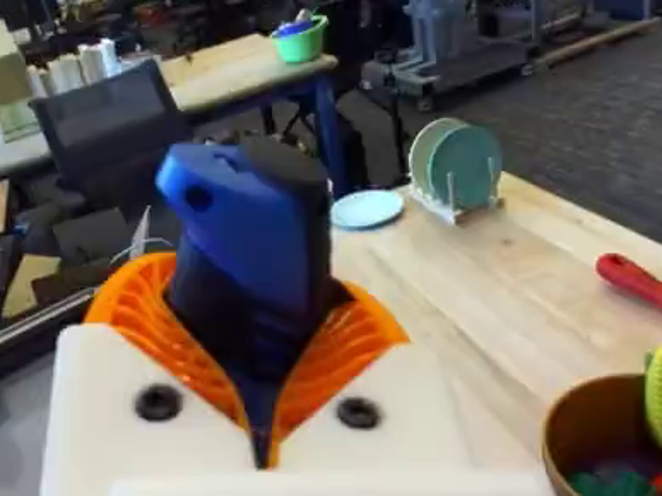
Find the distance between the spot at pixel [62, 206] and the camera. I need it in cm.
184.1 cm
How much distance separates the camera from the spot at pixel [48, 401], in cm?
27.7 cm
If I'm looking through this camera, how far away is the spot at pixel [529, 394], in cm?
61.1 cm
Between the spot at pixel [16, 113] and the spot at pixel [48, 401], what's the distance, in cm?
240.5 cm
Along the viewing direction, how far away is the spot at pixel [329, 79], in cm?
246.6 cm
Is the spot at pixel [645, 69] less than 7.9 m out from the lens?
yep
